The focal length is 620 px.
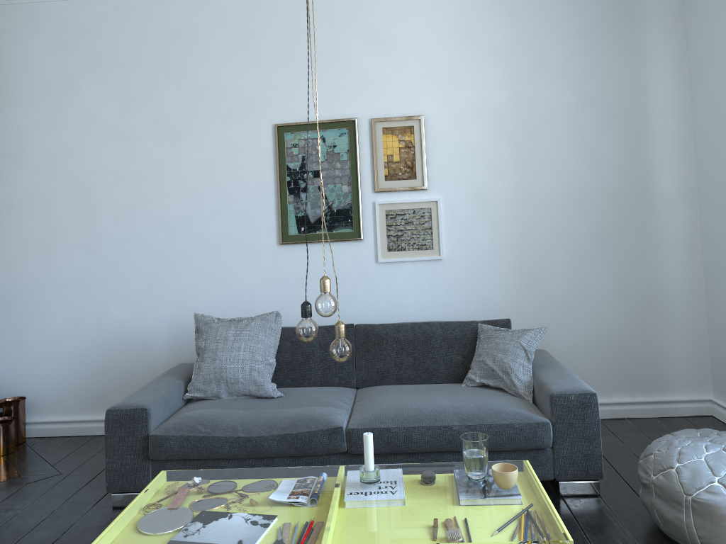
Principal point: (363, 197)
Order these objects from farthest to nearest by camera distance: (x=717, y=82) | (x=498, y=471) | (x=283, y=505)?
(x=283, y=505), (x=717, y=82), (x=498, y=471)

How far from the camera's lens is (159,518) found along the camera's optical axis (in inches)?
397

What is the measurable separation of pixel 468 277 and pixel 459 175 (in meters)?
0.68

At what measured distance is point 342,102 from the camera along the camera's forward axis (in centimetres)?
421

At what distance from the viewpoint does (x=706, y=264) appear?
3986mm

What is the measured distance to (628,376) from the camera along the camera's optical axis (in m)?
4.02

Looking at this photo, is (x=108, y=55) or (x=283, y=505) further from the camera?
(x=283, y=505)

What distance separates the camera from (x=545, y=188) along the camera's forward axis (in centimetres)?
411

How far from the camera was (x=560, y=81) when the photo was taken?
4.14 metres

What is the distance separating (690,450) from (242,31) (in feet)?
11.5

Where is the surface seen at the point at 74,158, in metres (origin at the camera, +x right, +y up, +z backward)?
(-1.99, 0.27, -4.29)

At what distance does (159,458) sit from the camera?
299cm

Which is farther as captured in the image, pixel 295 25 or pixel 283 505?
pixel 283 505

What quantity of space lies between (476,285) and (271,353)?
1412 mm

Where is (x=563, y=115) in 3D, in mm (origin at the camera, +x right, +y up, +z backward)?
(1329, 546, -4128)

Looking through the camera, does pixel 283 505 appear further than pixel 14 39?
Yes

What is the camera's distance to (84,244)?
4.26 metres

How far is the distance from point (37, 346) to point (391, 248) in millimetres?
2497

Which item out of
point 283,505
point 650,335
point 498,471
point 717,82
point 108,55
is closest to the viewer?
point 498,471

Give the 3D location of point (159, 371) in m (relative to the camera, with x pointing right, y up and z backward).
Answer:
(-1.37, -1.17, -4.19)

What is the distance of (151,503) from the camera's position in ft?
33.7

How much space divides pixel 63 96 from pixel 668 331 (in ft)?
14.3

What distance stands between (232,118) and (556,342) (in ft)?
8.59
